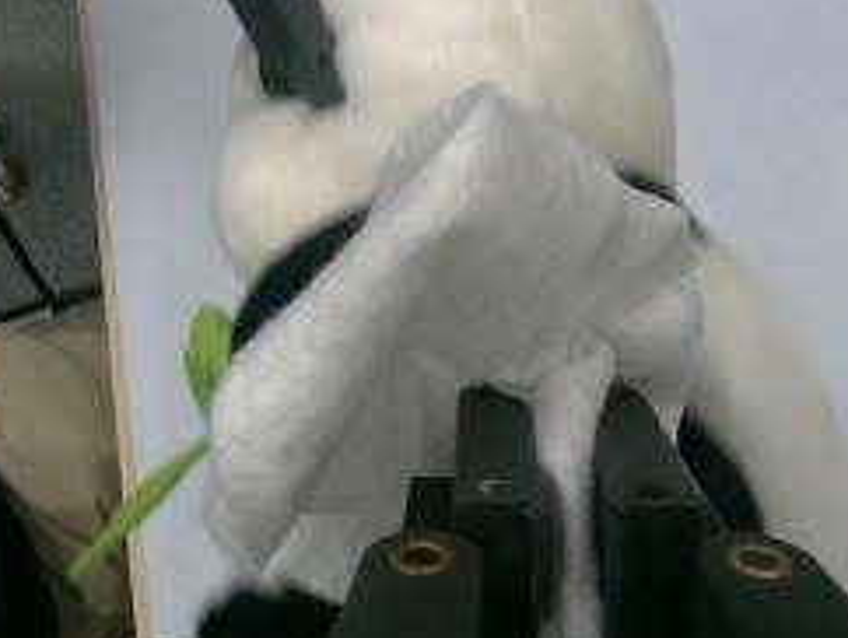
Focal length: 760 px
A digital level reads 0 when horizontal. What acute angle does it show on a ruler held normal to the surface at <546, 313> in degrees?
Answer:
18 deg
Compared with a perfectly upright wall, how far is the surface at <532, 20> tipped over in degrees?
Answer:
67 deg
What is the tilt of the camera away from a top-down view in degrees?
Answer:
29 deg
